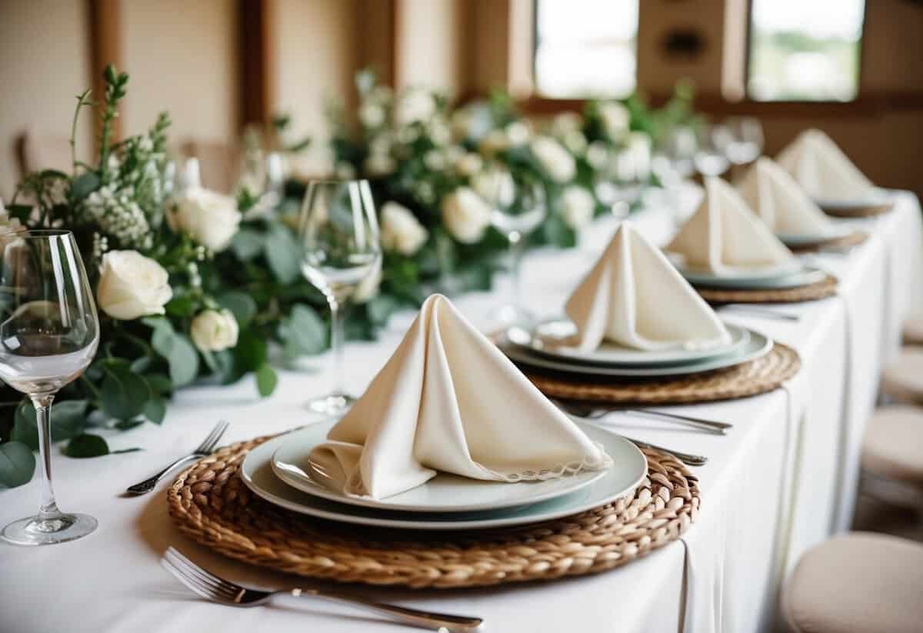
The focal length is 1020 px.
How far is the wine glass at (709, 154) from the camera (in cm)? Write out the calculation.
Edges: (706, 134), (728, 168)
Real span ≈ 15.2 cm
Span in pixels = √((728 − 706)² + (168 − 134)²) = 40 px
Depth = focal length × real span / span in pixels = 1020 × 15.2 / 40 = 387.6 cm
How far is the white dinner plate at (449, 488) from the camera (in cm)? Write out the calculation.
Edges: (239, 473), (648, 468)
Real span ≈ 32.6 cm
Span in pixels = √((648 − 239)² + (473 − 468)²) = 409 px
Depth = focal length × real span / span in pixels = 1020 × 32.6 / 409 = 81.3 cm
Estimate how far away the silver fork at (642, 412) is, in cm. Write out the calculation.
Edges: (562, 407), (732, 426)
Real span ≈ 19.7 cm
Span in pixels = √((732 − 562)² + (426 − 407)²) = 171 px
Depth = focal length × real span / span in pixels = 1020 × 19.7 / 171 = 117.5 cm
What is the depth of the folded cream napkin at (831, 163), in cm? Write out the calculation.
Edges: (803, 130), (870, 201)
Real span ≈ 29.6 cm
Span in pixels = √((870 − 803)² + (201 − 130)²) = 98 px
Depth = focal length × real span / span in pixels = 1020 × 29.6 / 98 = 308.1 cm
